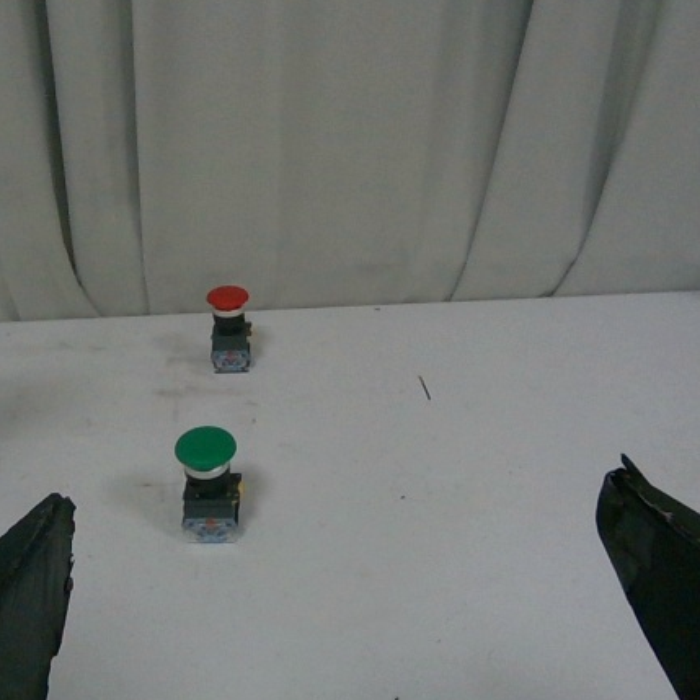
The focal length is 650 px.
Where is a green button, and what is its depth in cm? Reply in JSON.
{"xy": [204, 447], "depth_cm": 40.3}
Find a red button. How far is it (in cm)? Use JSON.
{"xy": [227, 297], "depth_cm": 57.9}
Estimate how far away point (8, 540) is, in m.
0.086
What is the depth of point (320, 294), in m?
0.698
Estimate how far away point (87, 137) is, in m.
0.581
